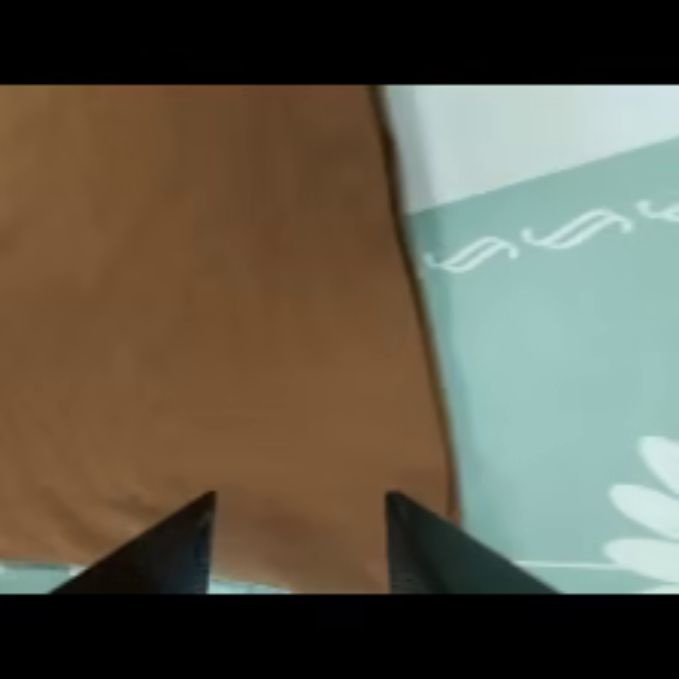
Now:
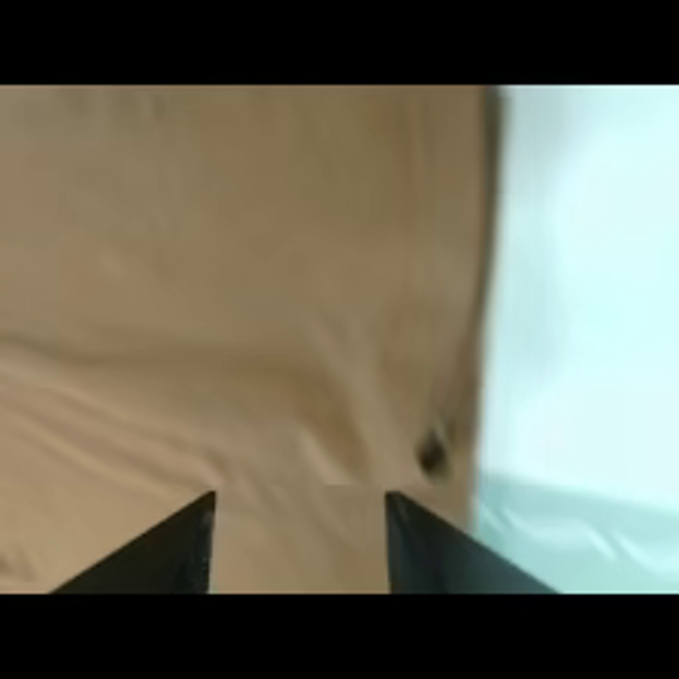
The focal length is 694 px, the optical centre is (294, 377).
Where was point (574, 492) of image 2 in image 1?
[482, 193]
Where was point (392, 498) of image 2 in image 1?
on the gripper
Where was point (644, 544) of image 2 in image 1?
[551, 220]
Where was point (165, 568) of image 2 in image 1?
on the gripper
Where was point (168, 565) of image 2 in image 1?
on the gripper
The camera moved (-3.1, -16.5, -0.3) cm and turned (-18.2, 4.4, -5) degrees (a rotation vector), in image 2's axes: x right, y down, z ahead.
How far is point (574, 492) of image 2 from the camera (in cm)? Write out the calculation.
Same point in image 1: (482, 193)
Lens distortion: small
Without the rotation = (482, 193) rotated by (18.2, -4.4, 5) degrees = (476, -49)
Disparity in y = -49 - 492 = -541 px
Pixels from centre = -49 - 377 = -426 px
Depth = (focal length · move down - pixels from centre · move ahead) / disparity = (694 · (-16.5) - (-426) · (-0.3)) / (-541) = (-11451 - 127.8) / (-541) = -11578.8 / (-541) = 21.4 cm
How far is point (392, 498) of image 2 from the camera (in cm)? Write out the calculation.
Same point in image 1: it moves with the camera, so can't triangulate
Estimated depth ≈ 19.1 cm
